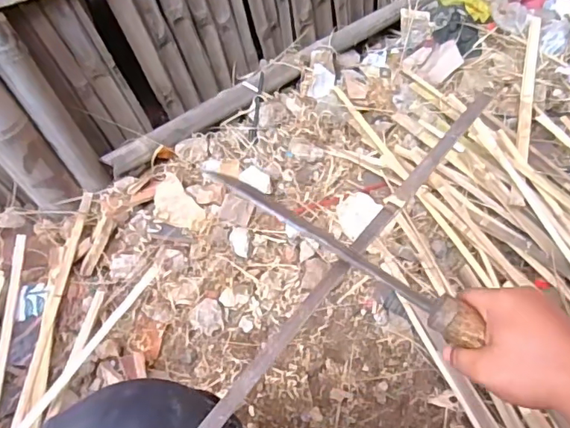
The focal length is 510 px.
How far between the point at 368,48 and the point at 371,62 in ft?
0.16

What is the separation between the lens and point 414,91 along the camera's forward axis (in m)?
1.05

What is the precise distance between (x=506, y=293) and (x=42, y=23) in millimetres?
758

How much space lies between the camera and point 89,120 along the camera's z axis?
94.6cm

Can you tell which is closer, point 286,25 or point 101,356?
point 101,356

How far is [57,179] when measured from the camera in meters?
0.92

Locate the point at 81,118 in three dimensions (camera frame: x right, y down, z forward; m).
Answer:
(-0.334, -0.161, 0.934)

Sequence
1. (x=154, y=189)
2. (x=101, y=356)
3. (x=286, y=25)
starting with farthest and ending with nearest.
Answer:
(x=286, y=25), (x=154, y=189), (x=101, y=356)

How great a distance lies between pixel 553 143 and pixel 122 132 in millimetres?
824

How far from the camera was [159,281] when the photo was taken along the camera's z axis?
34.91 inches

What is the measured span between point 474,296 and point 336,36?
835mm

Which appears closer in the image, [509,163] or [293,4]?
[509,163]

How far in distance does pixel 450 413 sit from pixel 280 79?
70.6 cm

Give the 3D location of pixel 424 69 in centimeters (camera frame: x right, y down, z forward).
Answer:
(31.3, -32.0, 109.7)

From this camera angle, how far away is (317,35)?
3.618ft

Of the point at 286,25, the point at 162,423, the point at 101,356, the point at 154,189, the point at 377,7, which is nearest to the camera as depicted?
the point at 162,423

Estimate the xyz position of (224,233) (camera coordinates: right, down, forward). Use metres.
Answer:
(-0.099, 0.034, 0.921)

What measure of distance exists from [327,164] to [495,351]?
2.204 feet

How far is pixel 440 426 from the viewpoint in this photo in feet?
2.43

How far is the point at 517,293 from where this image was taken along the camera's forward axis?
0.36 meters

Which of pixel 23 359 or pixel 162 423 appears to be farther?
pixel 23 359

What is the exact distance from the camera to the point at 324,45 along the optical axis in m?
1.08

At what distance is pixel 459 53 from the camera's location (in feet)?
3.59
